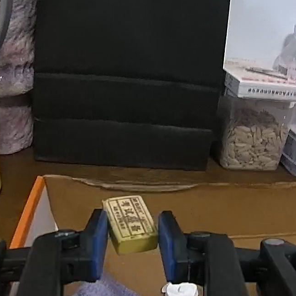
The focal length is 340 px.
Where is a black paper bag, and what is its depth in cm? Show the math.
Pixel: (132, 47)
Opposite edges: (34, 40), (224, 56)
Span in the image = √((224 - 34)² + (56 - 40)²) = 191 px
Real span ≈ 25.3 cm
Distance = focal length × real span / span in the image = 340 × 25.3 / 191 = 45.0 cm
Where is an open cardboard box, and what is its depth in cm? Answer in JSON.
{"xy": [187, 202], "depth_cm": 32.5}
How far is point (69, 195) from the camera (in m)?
0.315
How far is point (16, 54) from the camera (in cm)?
42.9
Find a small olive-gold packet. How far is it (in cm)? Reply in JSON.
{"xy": [130, 223], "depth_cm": 14.9}
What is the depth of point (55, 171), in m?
0.463
